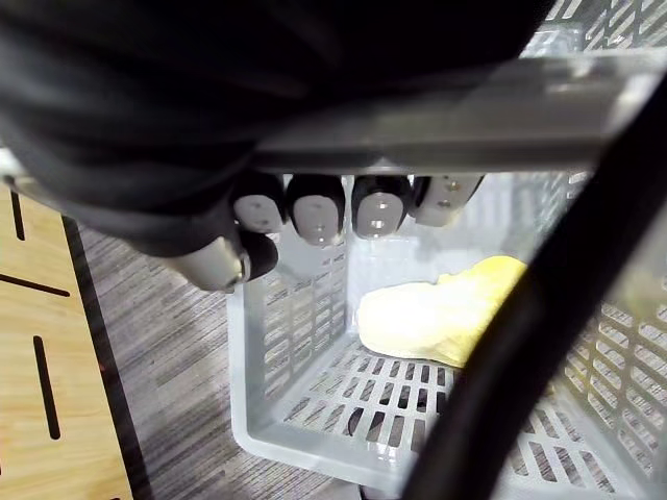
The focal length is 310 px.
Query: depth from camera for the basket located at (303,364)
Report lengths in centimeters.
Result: 27.4 centimeters from the camera.
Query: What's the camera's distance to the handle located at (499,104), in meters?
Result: 0.055 meters or so.
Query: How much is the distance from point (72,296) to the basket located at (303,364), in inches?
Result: Approximately 29.2 inches.
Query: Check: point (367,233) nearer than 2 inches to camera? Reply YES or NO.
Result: NO.
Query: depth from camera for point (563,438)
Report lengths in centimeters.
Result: Looks like 23.4 centimeters.
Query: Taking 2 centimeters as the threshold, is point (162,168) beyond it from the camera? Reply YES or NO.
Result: YES.
